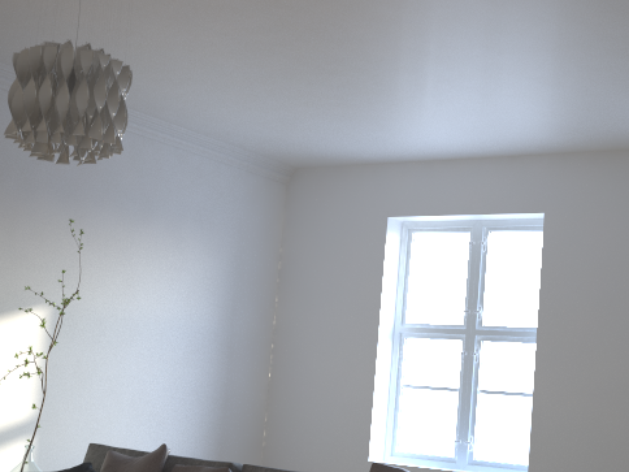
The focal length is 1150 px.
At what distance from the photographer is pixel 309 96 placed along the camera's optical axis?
6.60m

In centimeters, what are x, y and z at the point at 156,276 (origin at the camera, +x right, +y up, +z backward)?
(-103, -27, -759)

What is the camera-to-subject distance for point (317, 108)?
6.85m

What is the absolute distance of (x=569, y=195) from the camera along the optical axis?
7350 millimetres

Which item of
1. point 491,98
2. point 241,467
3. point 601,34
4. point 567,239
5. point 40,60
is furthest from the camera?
point 567,239

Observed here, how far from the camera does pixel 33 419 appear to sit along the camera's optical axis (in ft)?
22.1

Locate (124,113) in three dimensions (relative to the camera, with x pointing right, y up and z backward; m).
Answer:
(-0.57, 0.36, -3.48)

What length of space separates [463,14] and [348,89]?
143cm

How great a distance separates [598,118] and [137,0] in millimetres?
2750

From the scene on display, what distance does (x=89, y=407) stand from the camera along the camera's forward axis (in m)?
7.09

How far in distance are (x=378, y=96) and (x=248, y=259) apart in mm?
2273

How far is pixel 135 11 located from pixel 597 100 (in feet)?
8.13

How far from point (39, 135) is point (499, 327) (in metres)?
4.90

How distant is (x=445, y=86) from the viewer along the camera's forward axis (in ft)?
20.2

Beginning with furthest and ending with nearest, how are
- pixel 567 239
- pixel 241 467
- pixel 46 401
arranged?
pixel 567 239
pixel 46 401
pixel 241 467

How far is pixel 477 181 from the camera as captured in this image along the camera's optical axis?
25.5ft

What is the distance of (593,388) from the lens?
7044 millimetres

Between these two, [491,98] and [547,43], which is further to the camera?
[491,98]

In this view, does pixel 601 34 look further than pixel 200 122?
No

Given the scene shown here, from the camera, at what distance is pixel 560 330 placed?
723 centimetres

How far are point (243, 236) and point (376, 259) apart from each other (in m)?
0.97

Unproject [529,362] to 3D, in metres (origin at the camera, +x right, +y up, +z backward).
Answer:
(1.43, -0.84, -7.59)

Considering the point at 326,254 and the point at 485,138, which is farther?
the point at 326,254
